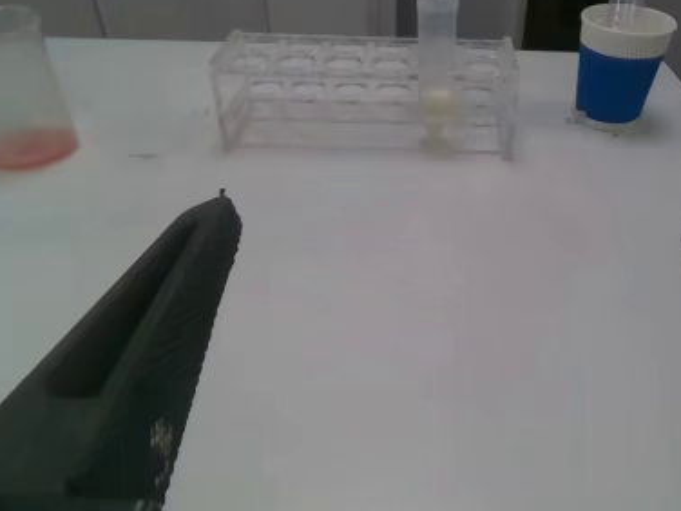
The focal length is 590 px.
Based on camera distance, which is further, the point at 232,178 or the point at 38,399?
the point at 232,178

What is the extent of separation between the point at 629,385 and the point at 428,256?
0.15 m

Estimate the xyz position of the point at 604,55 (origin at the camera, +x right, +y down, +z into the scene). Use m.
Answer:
(0.218, -0.166, 0.459)

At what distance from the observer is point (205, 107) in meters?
0.56

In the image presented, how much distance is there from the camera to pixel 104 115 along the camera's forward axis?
55.9 cm

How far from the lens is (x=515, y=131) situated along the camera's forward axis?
0.50 m

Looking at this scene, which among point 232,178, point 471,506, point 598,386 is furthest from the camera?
point 232,178

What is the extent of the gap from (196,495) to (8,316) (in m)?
0.18

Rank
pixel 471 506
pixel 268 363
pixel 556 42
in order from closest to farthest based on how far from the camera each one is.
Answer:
1. pixel 471 506
2. pixel 268 363
3. pixel 556 42

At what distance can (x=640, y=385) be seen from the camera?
0.29 m

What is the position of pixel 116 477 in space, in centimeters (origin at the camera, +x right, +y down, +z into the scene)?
(-2.8, 2.8, 7.9)

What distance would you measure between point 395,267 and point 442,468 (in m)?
0.14

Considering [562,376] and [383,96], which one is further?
[383,96]

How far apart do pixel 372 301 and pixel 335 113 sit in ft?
0.63

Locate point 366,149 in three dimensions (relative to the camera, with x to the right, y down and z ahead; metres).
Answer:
(0.023, -0.088, 0.486)

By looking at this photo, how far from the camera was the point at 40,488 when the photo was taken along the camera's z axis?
0.228 feet

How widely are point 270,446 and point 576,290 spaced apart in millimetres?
201

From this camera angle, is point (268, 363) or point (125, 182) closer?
point (268, 363)

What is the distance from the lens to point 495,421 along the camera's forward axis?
28.6cm

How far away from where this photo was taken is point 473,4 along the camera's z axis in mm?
1200

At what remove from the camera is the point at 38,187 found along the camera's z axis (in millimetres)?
473

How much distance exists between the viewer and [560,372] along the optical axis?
0.30 metres

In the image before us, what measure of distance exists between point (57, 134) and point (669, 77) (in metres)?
0.58
